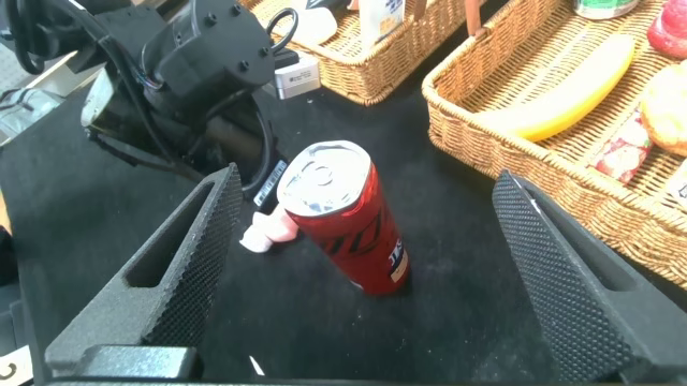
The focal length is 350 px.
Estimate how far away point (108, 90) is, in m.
0.221
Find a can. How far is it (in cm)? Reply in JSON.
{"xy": [330, 196], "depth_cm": 19.3}
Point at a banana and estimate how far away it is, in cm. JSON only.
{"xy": [535, 119], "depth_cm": 30.5}
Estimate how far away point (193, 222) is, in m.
0.101
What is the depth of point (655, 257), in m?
0.243
